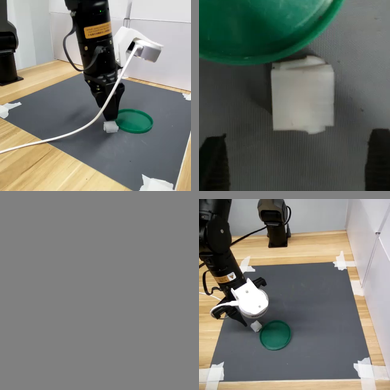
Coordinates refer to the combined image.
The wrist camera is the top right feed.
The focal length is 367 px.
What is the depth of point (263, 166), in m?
0.166
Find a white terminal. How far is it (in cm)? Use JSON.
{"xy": [303, 98], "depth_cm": 14.5}
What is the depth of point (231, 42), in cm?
14.7
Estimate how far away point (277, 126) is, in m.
0.147
